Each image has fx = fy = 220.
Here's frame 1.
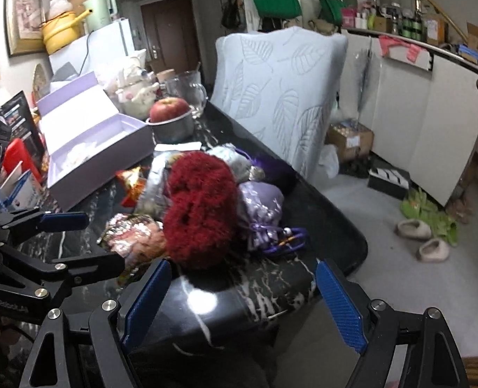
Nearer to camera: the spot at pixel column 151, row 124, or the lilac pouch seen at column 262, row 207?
Should be the lilac pouch seen at column 262, row 207.
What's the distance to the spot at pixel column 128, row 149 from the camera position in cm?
About 35.3 centimetres.
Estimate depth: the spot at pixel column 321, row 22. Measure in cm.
Depth: 169.7 centimetres.
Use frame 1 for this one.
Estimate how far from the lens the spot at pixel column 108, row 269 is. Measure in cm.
I'd estimate 11.8 centimetres.
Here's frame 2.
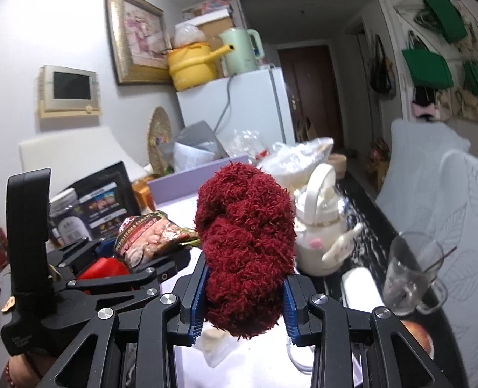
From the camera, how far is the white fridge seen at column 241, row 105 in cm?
Estimated at 93.5 centimetres.
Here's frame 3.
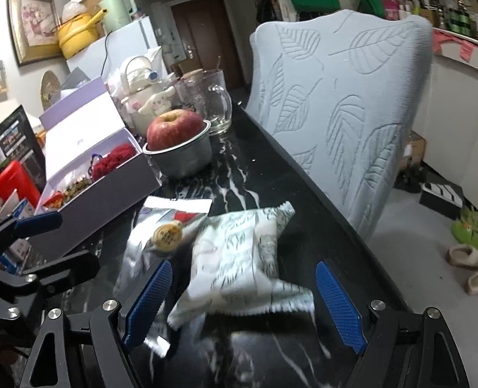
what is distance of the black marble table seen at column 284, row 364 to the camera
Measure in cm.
Maybe 10.2 centimetres.
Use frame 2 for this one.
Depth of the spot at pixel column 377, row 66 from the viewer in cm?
151.0 centimetres.
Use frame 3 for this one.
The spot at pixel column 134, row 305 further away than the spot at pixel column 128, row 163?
Nope.
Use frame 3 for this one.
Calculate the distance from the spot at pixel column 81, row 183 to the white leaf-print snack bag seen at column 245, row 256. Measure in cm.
They're about 33.2 centimetres apart.
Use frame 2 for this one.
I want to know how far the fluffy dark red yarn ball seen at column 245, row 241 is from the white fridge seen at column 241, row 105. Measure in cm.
~94.1 centimetres
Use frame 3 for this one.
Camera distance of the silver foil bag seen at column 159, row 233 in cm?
Roughly 13.8 centimetres from the viewpoint.
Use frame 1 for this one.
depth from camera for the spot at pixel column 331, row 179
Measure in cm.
138.5 centimetres from the camera.
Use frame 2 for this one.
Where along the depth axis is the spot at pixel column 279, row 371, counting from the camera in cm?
Maybe 21.2 centimetres.
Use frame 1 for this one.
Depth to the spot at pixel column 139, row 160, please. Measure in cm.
Roughly 37.8 centimetres from the viewpoint.
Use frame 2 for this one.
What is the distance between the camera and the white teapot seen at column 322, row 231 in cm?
Around 31.4 centimetres.
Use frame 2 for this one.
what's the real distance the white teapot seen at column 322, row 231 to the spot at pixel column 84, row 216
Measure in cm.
Close to 38.4 centimetres.
